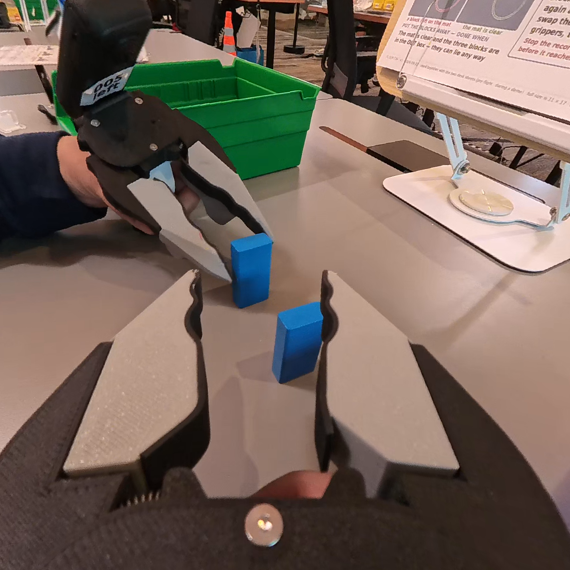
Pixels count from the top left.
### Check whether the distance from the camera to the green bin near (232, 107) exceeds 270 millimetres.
yes

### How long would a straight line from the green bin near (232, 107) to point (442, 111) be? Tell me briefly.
It's about 222 millimetres.

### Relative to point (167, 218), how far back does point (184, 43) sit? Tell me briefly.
by 1010 millimetres

